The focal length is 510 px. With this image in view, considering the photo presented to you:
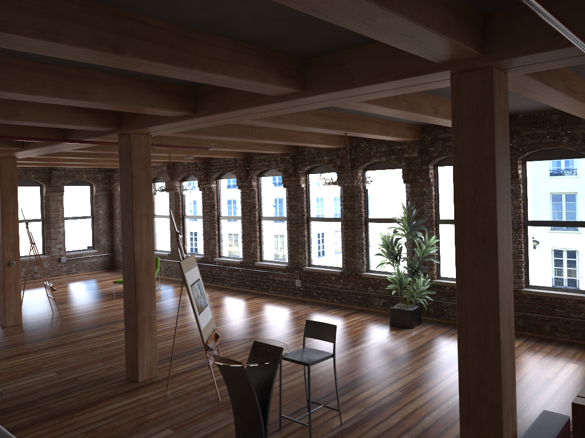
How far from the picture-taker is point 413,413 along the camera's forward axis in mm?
5172

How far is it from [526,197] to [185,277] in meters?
5.41

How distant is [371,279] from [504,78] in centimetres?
660

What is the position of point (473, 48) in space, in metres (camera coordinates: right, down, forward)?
(1.10, -0.89, 3.06)

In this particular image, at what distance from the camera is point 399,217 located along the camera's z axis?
30.8 ft

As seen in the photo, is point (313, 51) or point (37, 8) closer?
point (37, 8)

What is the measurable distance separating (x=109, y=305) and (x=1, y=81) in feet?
25.7

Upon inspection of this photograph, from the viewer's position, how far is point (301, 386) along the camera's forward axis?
5954 mm

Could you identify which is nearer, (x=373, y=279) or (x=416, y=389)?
(x=416, y=389)

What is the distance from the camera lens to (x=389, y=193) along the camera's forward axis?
9515mm

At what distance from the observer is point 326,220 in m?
10.5

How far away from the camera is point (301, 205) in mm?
10769

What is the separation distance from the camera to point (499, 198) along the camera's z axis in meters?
3.34

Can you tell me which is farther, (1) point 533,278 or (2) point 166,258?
(2) point 166,258

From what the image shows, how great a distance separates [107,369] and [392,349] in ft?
12.9

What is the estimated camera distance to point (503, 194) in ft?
11.2

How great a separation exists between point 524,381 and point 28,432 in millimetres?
5395

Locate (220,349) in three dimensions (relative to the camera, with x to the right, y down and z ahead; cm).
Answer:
(-64, 137, 449)

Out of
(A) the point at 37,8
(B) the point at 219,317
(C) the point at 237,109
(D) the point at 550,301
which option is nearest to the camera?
(A) the point at 37,8

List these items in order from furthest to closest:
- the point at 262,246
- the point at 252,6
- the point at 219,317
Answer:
the point at 262,246 > the point at 219,317 > the point at 252,6

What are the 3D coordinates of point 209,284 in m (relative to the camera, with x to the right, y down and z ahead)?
(-2.10, 2.24, 12.78)

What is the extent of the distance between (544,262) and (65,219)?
1283cm

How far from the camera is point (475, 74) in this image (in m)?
3.37
